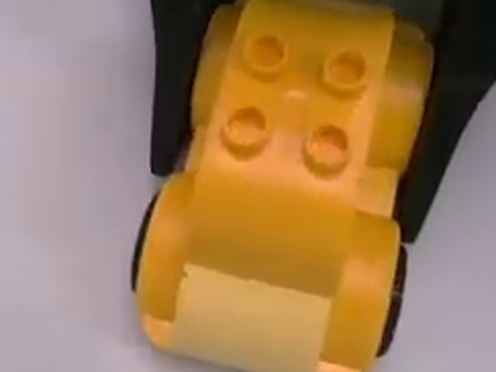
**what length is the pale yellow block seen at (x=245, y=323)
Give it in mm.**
It comes to about 33 mm.

